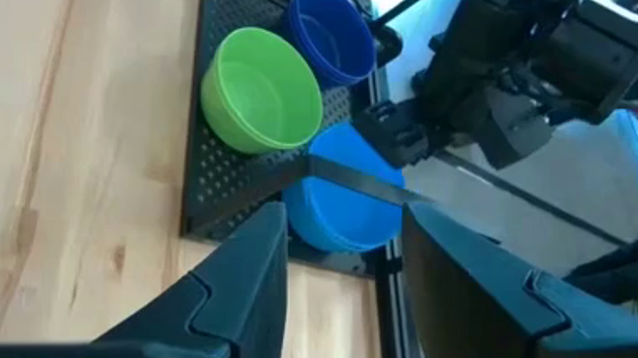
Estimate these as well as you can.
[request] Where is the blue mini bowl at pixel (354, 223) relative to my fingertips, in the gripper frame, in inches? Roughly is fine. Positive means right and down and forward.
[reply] 1, 9, 15
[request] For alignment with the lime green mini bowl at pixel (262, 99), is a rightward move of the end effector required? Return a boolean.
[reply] false
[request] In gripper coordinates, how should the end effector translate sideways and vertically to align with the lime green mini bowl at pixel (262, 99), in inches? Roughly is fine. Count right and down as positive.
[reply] -2, 4
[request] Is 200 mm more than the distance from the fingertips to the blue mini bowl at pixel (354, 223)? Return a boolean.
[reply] false
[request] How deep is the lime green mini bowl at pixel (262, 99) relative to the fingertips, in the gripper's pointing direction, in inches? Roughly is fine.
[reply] 17
